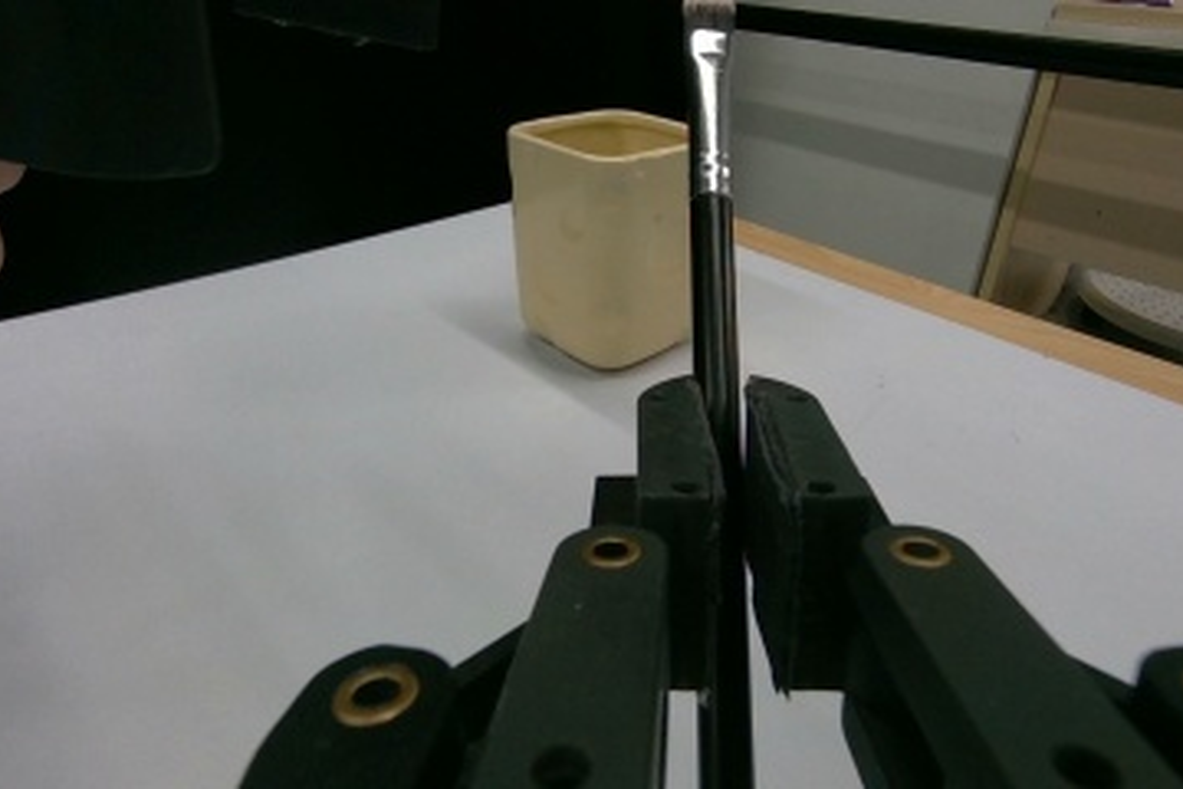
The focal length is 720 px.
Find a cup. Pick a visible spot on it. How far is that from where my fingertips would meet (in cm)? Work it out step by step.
Where the fingertips would meet: pixel (715, 435), depth ≈ 11.2 cm
Cup: pixel (606, 231), depth ≈ 31.7 cm
Ahead = object depth - fingertip depth = 31.7 - 11.2 = 20.5 cm
Right of the fingertips ≈ -3.2 cm
Down from the fingertips ≈ -7.8 cm
Straight-line distance = √(ahead² + right² + down²) = √(20.5² + (-3.2)² + (-7.8)²) = 22.2 cm
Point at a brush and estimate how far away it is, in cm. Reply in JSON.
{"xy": [711, 215], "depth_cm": 10.0}
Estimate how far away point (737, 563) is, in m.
0.088
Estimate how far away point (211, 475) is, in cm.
28.5
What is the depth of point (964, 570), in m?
0.067
